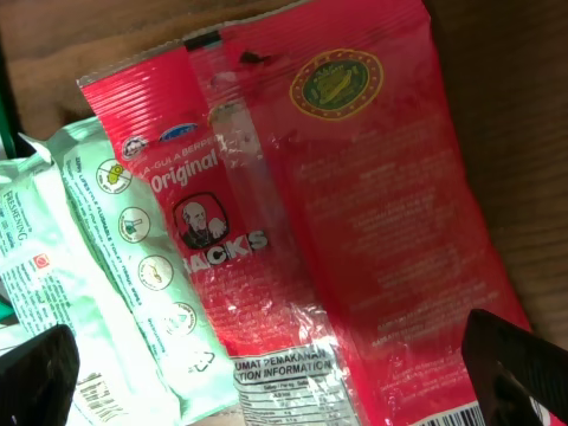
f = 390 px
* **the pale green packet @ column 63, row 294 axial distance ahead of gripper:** 47 mm
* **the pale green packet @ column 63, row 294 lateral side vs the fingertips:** left
